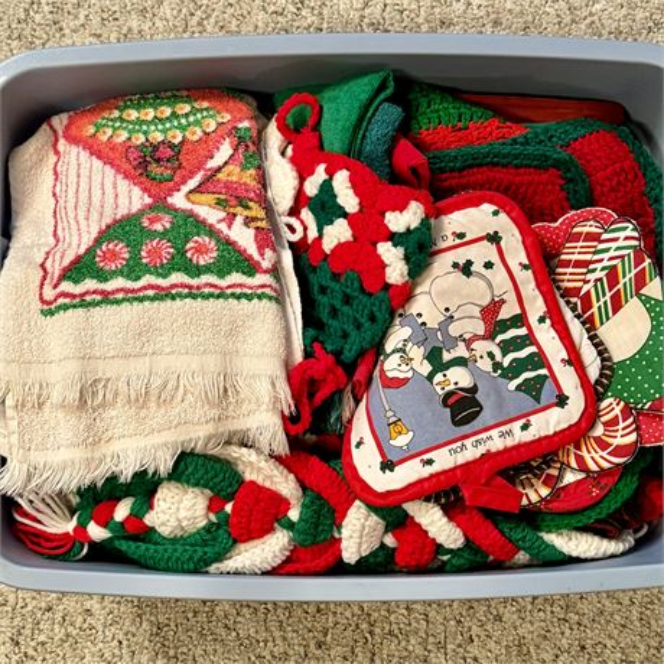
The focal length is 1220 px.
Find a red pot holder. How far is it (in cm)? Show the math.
Location: (471, 368)
Edges: (430, 492), (520, 210)
Span in the image = sqrt((520 - 430)^2 + (492 - 210)^2) = 296 px
Real span ≈ 21.7 cm
Distance = focal length * real span / span in the image = 1220 * 21.7 / 296 = 89.4 cm
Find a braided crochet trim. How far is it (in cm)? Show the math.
Location: (299, 523)
Edges: (13, 514), (632, 536)
Span in the image = sqrt((632 - 13)^2 + (536 - 514)^2) = 619 px
Real span ≈ 46.1 cm
Distance = focal length * real span / span in the image = 1220 * 46.1 / 619 = 90.9 cm
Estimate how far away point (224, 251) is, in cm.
88.7
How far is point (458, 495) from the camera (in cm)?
90.7
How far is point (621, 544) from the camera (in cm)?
92.3
